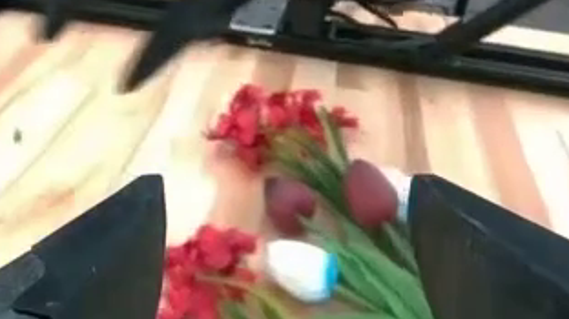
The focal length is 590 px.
The real width of the white tulip at column 298, row 263 is roughly 31 mm.
The longest visible dimension of the white tulip at column 298, row 263 is 46 mm.
